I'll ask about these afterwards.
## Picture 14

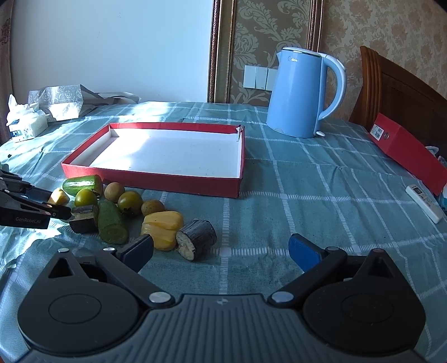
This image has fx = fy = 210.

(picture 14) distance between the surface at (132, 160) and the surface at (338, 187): 38.0 cm.
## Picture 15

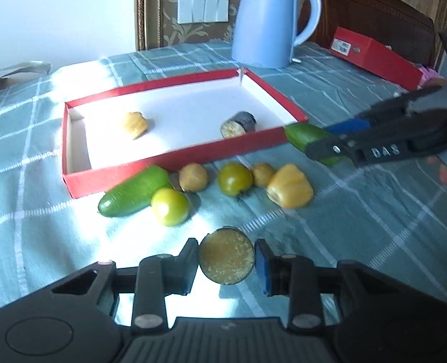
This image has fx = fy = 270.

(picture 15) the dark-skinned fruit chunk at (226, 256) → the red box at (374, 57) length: 75.8 cm.
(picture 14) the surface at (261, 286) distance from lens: 19.2 cm.
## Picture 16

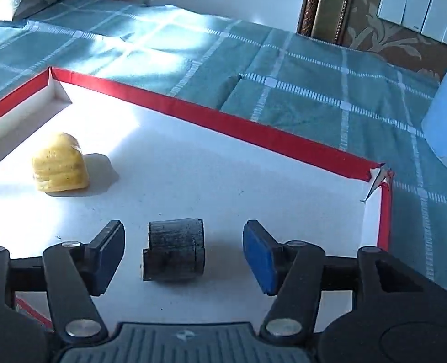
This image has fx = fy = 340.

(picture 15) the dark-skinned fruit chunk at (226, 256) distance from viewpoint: 13.2 cm.
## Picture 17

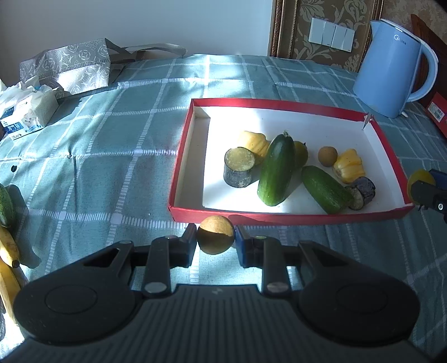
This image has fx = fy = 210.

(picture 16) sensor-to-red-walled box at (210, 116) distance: 26.8 cm.
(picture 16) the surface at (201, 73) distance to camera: 37.5 cm.
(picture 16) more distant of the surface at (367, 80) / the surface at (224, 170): The surface at (367, 80).
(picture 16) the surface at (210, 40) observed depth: 43.9 cm.
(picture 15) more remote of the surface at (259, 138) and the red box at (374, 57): The red box at (374, 57).
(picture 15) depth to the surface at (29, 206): 23.8 cm.
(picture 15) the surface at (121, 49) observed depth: 68.2 cm.
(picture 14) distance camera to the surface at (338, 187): 33.8 cm.
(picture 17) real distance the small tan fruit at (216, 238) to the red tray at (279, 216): 7.4 cm.
